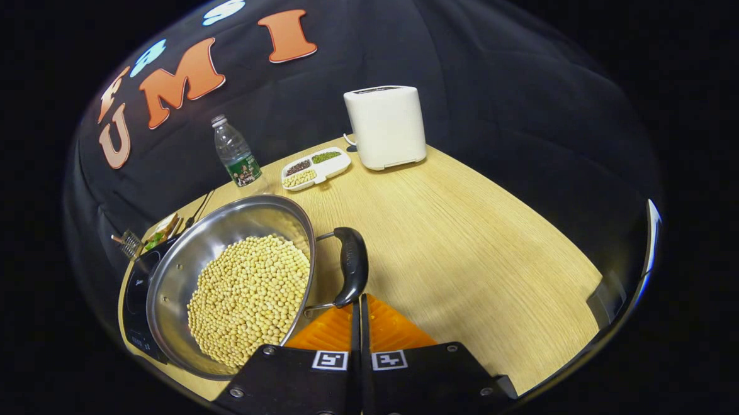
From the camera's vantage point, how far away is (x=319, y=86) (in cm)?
52.2

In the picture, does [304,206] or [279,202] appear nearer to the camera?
[279,202]

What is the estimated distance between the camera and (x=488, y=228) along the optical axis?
0.686 feet

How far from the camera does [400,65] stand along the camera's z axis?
0.533 m

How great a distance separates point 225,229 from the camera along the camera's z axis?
24.7 cm

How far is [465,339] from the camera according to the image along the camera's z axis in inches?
4.62

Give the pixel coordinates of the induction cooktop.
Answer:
(133, 293)

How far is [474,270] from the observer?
17.1 centimetres

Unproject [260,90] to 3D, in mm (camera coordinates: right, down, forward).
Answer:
(-331, -420, 458)

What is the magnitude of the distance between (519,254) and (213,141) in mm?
798

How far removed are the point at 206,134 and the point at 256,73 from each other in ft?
0.906

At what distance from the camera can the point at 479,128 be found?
58.8 cm

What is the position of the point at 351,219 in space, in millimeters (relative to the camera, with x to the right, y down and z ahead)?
(-24, 19, 270)

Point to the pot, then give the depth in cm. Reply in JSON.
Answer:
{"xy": [231, 281], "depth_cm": 19.6}

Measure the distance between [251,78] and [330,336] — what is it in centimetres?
71.9

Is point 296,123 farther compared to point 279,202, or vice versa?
point 296,123

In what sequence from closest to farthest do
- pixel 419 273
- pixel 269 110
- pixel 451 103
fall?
1. pixel 419 273
2. pixel 269 110
3. pixel 451 103

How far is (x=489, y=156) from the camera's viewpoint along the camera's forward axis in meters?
0.619

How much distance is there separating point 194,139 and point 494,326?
0.842m
